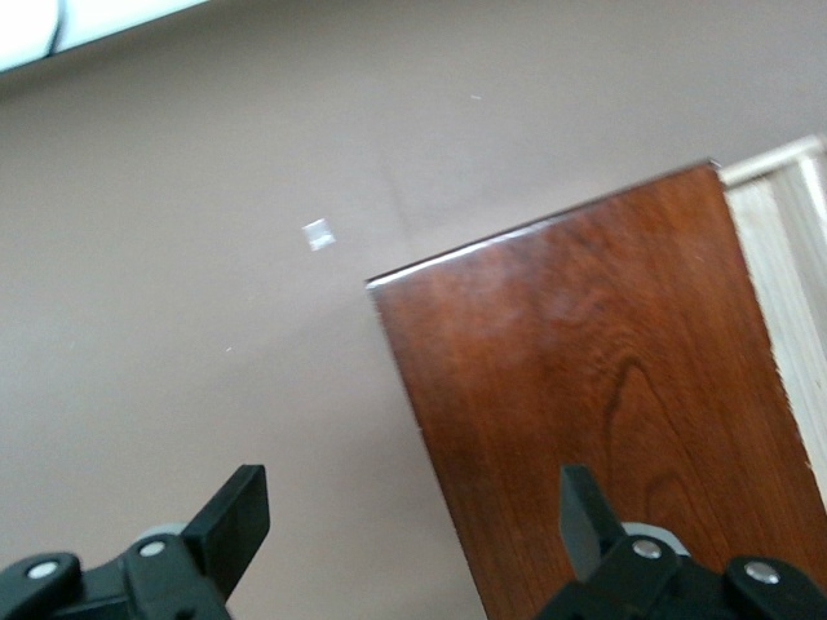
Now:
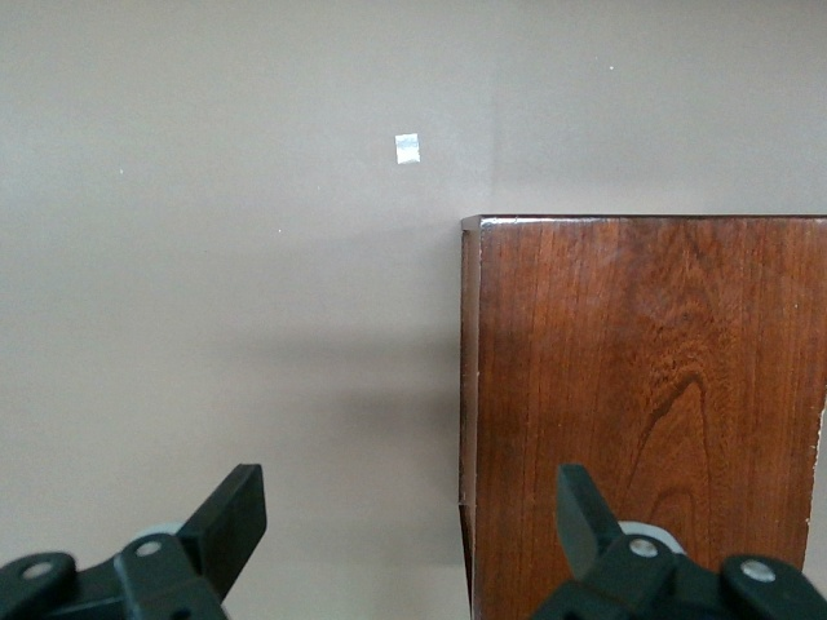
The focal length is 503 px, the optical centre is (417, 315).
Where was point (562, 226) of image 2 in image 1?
[446, 264]
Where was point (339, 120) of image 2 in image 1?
[249, 231]
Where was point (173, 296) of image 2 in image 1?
[151, 442]
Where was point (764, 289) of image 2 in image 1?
[662, 254]
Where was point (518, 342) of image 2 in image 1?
[446, 386]
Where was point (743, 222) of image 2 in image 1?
[615, 200]
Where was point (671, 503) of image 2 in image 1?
[661, 493]
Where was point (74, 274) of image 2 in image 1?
[55, 453]
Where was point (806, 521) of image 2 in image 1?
[808, 466]
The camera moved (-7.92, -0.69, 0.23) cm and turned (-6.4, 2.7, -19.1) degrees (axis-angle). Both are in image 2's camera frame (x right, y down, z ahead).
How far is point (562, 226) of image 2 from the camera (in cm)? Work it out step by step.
Match in image 1: (446, 264)
Lens distortion: small
Without the rotation = (446, 264) rotated by (6.4, -2.7, 19.1) degrees = (448, 216)
Parallax in x = 448 - 562 = -114 px
Pixels from centre = 448 - 417 = 31 px
Depth = (focal length × move right - pixels from centre × move ahead) / parallax = (503 × (-7.92) - 31 × 0.23) / (-114) = (-3983.76 - 7.13) / (-114) = -3990.89 / (-114) = 35.0 cm
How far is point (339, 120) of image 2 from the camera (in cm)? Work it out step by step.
Match in image 1: (249, 231)
Lens distortion: small
Without the rotation = (249, 231) rotated by (6.4, -2.7, 19.1) degrees = (265, 114)
Parallax in x = 265 - 339 = -74 px
Pixels from centre = 265 - 417 = -152 px
Depth = (focal length × move right - pixels from centre × move ahead) / parallax = (503 × (-7.92) - (-152) × 0.23) / (-74) = (-3983.76 - (-34.96)) / (-74) = -3948.8 / (-74) = 53.4 cm
